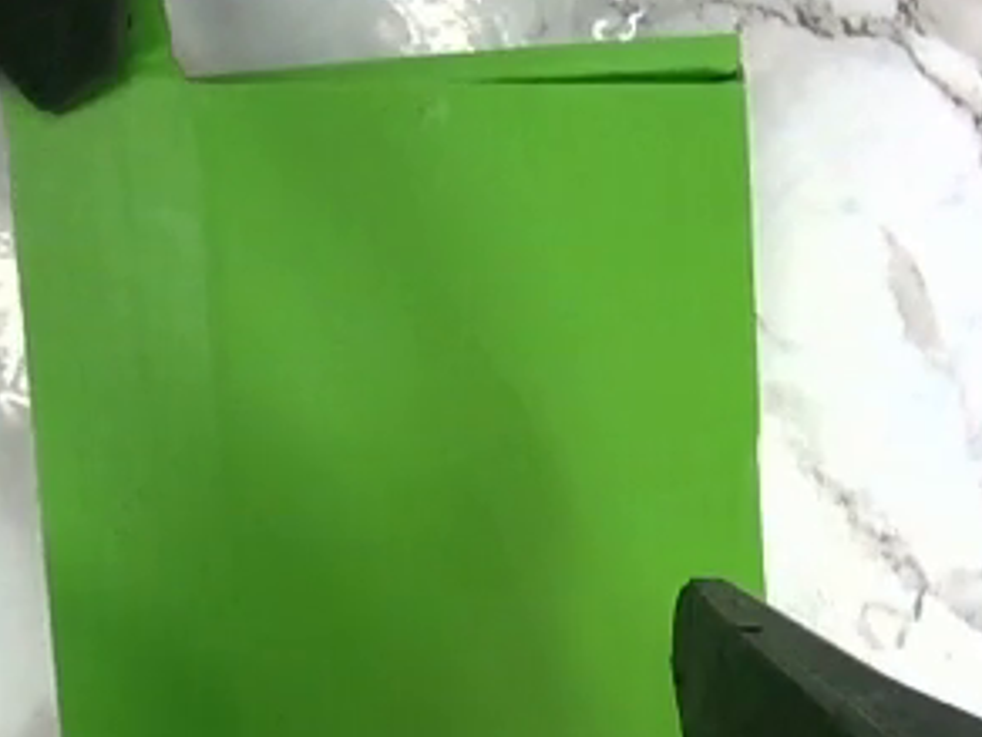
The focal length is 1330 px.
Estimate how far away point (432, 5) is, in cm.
21.2
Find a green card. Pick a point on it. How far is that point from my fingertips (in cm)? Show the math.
Where the fingertips would meet: at (287, 616), depth ≈ 14.9 cm
Green card: at (388, 334), depth ≈ 17.7 cm
Forward = object depth − fingertip depth = 17.7 − 14.9 = 2.8 cm
Right of the fingertips ≈ 1.2 cm
Down from the fingertips ≈ -3.4 cm
Distance = √(forward² + right² + down²) = √(2.8² + 1.2² + (-3.4)²) = 4.6 cm
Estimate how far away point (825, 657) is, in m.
0.12
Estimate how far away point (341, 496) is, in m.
0.18
